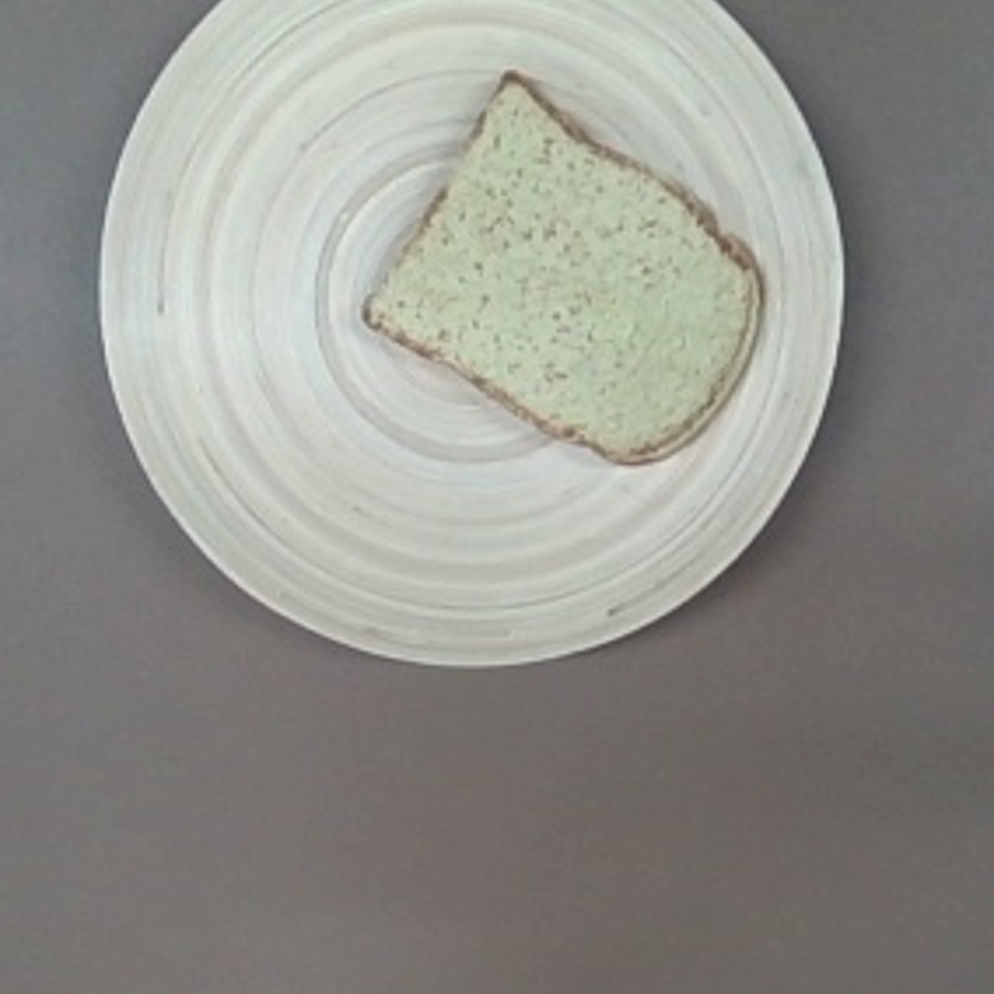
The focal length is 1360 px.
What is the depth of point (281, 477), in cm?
58.5
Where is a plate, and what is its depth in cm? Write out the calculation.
Location: (369, 495)
Endpoints: (103, 285), (841, 285)
Span in the image = 841 - 103 = 738 px
True span ≈ 30.2 cm
Depth = focal length · true span / span in the image = 1360 · 30.2 / 738 = 55.7 cm
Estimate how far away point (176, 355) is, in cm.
57.2
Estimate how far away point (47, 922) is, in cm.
64.5
